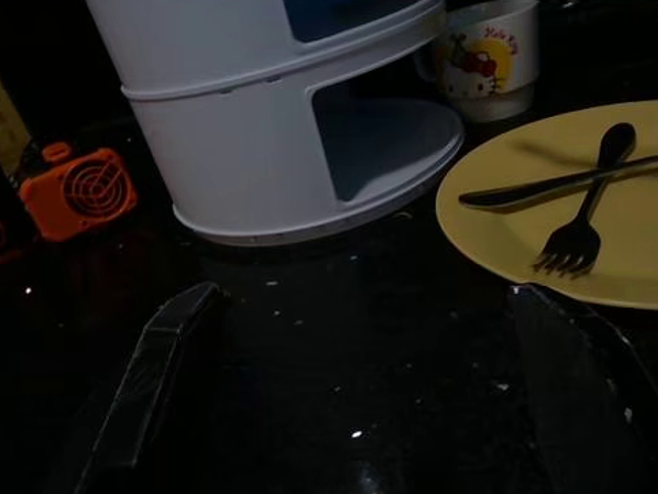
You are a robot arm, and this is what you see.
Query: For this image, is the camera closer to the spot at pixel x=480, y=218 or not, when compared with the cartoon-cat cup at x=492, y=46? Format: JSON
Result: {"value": true}
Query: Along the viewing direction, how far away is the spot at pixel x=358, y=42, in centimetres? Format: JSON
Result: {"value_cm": 30.5}
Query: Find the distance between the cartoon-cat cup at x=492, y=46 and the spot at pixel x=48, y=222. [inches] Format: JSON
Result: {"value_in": 14.5}
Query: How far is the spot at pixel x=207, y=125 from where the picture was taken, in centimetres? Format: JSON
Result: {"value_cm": 32.7}
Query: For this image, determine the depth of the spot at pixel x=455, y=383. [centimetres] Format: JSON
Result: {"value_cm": 22.7}
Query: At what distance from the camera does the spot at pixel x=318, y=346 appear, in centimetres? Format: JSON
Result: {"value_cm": 27.0}
